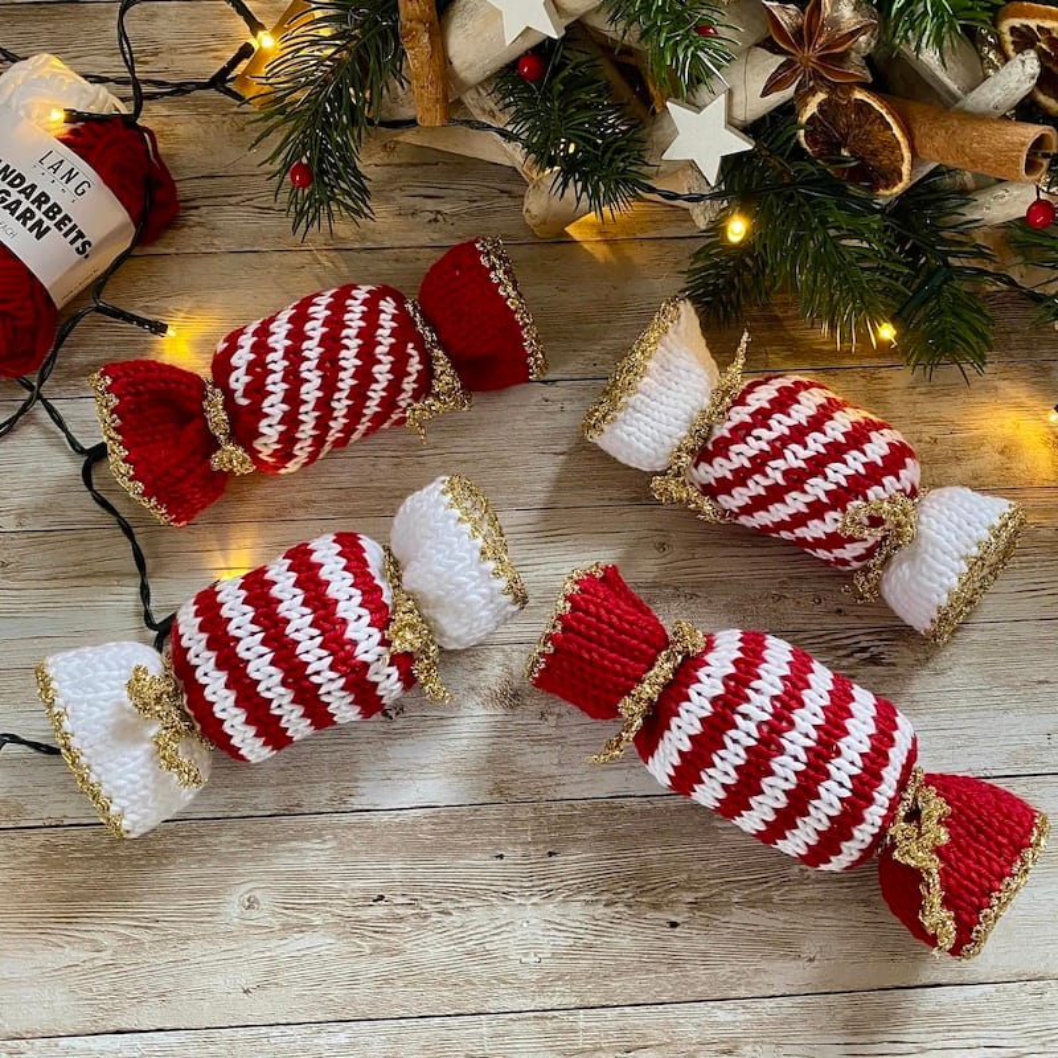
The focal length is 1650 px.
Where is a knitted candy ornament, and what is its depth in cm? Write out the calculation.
Location: (790, 757)
Endpoints: (556, 618), (1016, 892)
Span in pixels = sqrt((1016 - 556)**2 + (892 - 618)**2) = 535 px
Actual span ~ 16.8 cm
Depth = focal length * actual span / span in pixels = 1650 * 16.8 / 535 = 51.8 cm
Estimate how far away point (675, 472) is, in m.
0.551
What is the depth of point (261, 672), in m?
0.509
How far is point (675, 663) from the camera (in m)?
0.521
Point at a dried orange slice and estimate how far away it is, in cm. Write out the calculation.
Location: (857, 138)
Endpoints: (804, 98), (910, 179)
Span in pixels = sqrt((910 - 804)**2 + (179 - 98)**2) = 133 px
Actual span ~ 4.0 cm
Depth = focal length * actual span / span in pixels = 1650 * 4.0 / 133 = 49.6 cm
